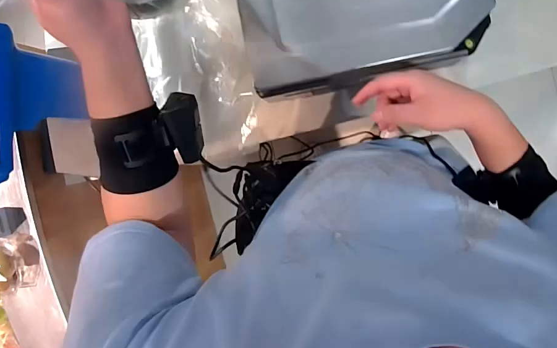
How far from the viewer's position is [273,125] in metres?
0.631

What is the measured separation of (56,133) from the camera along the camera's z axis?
68.2 cm

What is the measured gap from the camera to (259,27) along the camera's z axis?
1.568 ft

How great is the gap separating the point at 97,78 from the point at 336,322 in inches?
10.72

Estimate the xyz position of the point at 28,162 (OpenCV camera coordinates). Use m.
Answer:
(-0.489, -0.003, 0.632)

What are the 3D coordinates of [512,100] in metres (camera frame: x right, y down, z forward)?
(0.891, -0.246, 1.236)

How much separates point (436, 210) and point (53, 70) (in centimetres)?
52.5

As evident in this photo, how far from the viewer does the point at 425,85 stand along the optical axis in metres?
0.389

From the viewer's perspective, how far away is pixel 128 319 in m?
0.242

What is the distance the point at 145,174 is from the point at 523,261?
13.32 inches

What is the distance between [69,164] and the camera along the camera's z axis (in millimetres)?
697

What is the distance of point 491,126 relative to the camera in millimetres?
366

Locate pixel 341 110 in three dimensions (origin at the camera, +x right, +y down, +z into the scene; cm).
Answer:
(10.4, -10.4, 62.1)

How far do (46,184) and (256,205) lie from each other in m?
0.450

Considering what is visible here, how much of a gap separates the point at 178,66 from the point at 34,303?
0.601 m

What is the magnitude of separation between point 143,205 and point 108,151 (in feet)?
0.211

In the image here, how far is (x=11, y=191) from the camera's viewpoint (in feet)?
2.050

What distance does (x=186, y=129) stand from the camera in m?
0.366
